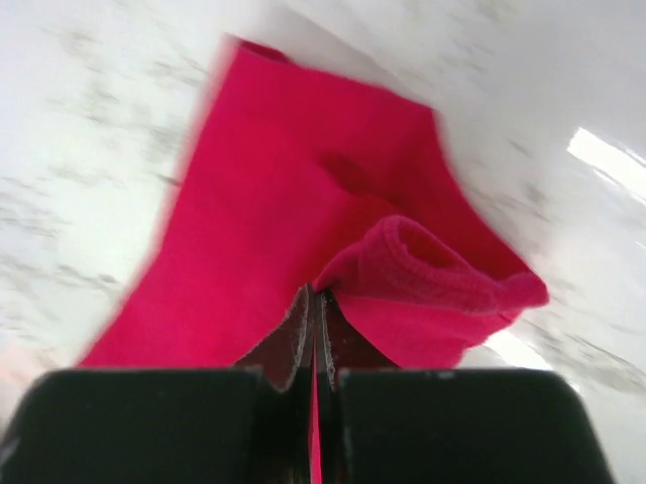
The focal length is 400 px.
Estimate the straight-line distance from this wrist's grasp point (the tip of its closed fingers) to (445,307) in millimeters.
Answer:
61

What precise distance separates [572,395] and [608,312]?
0.187 m

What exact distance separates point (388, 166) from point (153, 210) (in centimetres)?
19.8

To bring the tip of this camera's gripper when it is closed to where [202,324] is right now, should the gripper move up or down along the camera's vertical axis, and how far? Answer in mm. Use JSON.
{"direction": "down", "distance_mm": 28}

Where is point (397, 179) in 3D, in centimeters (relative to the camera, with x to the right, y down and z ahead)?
(3.6, -3.0, 19.0)

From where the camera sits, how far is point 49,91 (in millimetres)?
323

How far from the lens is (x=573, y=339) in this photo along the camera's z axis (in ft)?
0.628

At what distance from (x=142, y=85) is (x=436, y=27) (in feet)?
0.662

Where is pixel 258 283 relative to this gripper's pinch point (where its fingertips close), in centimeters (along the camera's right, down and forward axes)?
(-3.2, 0.2, 6.6)

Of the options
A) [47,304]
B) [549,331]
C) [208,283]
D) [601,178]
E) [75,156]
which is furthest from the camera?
[47,304]

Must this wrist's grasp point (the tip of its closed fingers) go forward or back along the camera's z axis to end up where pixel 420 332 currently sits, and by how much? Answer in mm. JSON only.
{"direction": "forward", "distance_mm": 32}

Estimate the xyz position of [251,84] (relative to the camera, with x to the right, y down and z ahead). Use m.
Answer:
(-0.036, -0.083, 0.205)

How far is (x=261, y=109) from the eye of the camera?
205mm

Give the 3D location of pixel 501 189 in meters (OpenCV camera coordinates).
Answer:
(0.086, -0.026, 0.188)

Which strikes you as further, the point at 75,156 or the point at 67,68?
the point at 75,156

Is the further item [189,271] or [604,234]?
[189,271]

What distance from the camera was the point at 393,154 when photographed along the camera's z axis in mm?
190

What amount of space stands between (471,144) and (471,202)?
2.8 cm

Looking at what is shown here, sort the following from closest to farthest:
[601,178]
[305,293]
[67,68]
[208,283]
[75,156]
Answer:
1. [305,293]
2. [601,178]
3. [208,283]
4. [67,68]
5. [75,156]

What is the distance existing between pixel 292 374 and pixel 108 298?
35.2 cm

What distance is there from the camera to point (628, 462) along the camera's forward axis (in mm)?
196

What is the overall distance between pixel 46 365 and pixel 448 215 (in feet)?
1.634

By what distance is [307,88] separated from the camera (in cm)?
19.9

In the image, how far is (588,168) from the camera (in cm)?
17.0

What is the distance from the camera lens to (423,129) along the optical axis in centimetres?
19.1

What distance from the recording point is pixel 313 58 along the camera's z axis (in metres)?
0.213

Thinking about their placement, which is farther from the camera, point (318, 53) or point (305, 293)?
point (318, 53)
